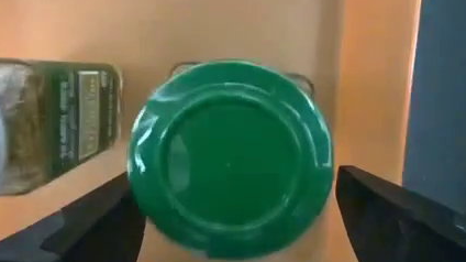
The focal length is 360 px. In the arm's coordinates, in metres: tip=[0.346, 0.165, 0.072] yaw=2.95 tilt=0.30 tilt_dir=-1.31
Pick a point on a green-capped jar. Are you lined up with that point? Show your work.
Green-capped jar: pixel (231, 172)
Going straight down, the gripper lands at: (244, 179)
Gap right in the picture ~ -0.001 m
Gap up in the picture ~ 0.011 m
Picture right, in the arm's axes = (cos(yaw), sin(yaw)) = (cos(2.95), sin(2.95)) = (-0.982, 0.190)
Picture up, in the arm's axes = (-sin(yaw), cos(yaw)) = (-0.190, -0.982)
Move = gap right * picture right + gap up * picture up = -0.001 * (-0.982, 0.190) + 0.011 * (-0.190, -0.982) = (-0.001, -0.011) m
Target = tip + move = (0.346, 0.165) + (-0.001, -0.011) = (0.345, 0.154) m
Length of the move = sqrt((-0.001)**2 + (-0.011)**2) = 0.011 m
Lined up (within 0.02 m)? 0.011 < 0.02, so yes
